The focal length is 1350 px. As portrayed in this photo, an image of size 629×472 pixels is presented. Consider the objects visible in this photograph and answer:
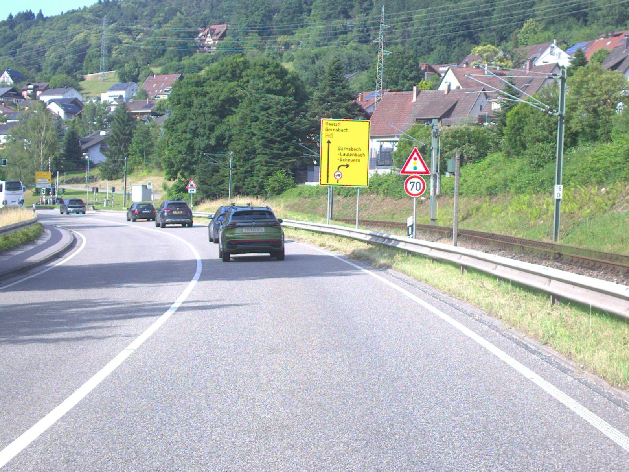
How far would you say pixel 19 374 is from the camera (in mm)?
11715

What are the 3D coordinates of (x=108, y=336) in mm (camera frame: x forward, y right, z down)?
(15028, -2297, 1109)

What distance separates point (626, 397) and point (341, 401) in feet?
7.06

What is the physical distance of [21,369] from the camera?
12144 millimetres

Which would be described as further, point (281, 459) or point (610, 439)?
point (610, 439)

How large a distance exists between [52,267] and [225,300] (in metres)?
11.9

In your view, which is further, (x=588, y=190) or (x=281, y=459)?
(x=588, y=190)

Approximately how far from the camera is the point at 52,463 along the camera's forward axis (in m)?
7.68

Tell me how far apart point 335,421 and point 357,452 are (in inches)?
44.3

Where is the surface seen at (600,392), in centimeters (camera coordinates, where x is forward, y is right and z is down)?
(1040, 221, 120)

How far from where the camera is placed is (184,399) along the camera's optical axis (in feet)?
33.5

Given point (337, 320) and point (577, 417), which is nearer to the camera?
point (577, 417)

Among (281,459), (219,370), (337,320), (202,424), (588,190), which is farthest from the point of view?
(588,190)

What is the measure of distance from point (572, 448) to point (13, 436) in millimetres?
3494

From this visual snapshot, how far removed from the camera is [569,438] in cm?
848

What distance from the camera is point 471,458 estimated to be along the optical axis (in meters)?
7.92

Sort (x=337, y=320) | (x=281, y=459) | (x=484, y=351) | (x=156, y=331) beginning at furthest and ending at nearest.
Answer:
(x=337, y=320), (x=156, y=331), (x=484, y=351), (x=281, y=459)

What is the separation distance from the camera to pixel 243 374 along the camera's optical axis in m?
11.7

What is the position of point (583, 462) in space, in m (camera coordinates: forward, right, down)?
(7.73, 1.54, 1.29)

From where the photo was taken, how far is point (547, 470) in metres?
7.47

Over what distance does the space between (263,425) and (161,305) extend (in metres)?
10.6

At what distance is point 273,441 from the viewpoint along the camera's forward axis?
27.7 ft

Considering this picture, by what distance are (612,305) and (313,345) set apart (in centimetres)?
341
